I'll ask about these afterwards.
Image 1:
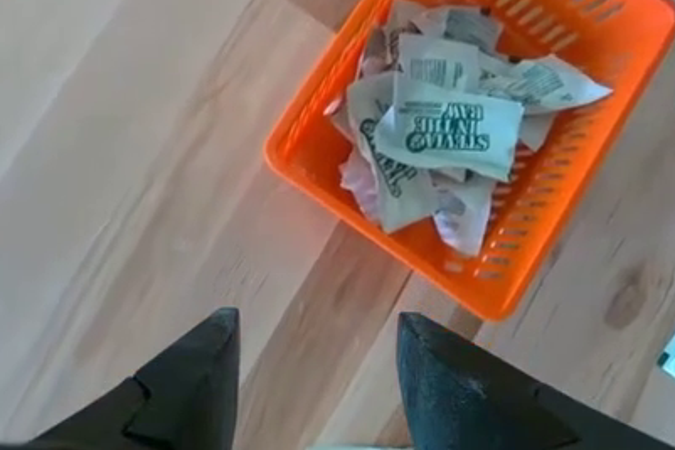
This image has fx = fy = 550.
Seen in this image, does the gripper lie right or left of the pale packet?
Left

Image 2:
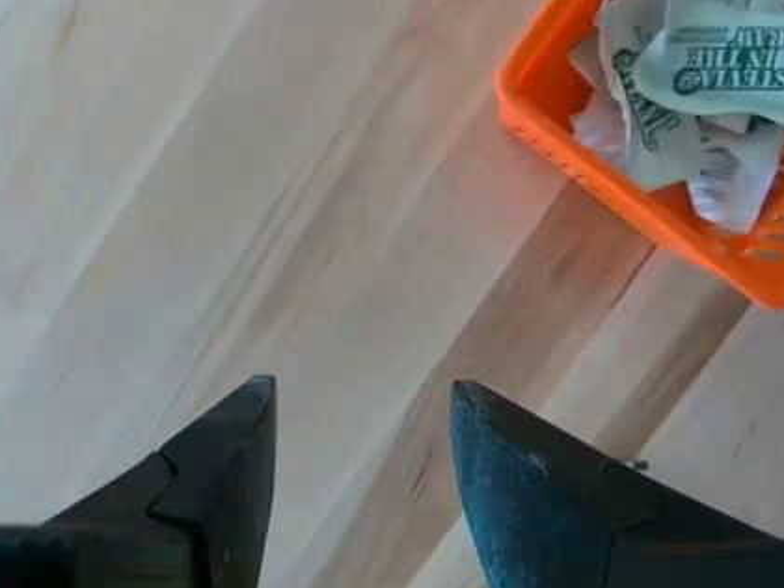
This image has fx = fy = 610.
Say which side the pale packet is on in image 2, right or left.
Right

